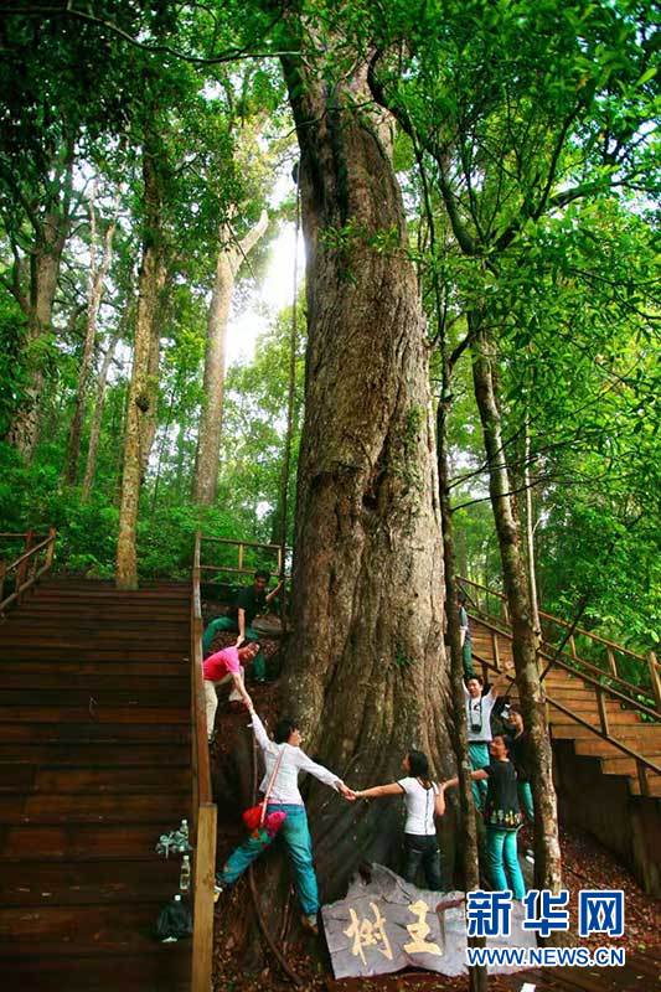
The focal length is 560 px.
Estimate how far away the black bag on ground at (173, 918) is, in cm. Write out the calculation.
Edges: (174, 894), (174, 942)
True size ≈ 29.3 cm
Size in pixels = 942 - 894 = 48 px
Depth = focal length × true size / size in pixels = 560 × 29.3 / 48 = 341.8 cm
